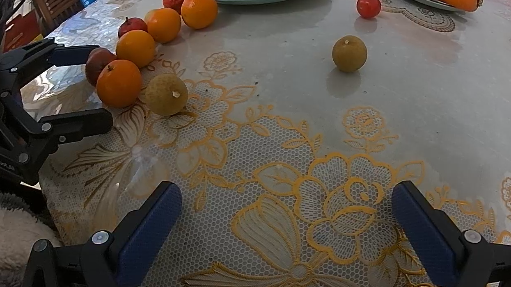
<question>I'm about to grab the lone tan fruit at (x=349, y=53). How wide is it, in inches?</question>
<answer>1.0 in or so.</answer>
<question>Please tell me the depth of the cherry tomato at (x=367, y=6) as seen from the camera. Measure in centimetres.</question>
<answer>Its depth is about 21.6 cm.</answer>
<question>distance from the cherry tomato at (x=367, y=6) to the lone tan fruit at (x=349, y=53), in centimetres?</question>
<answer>9.0 cm</answer>
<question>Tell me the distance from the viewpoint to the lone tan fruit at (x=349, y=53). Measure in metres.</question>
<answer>Maybe 0.160 m.</answer>
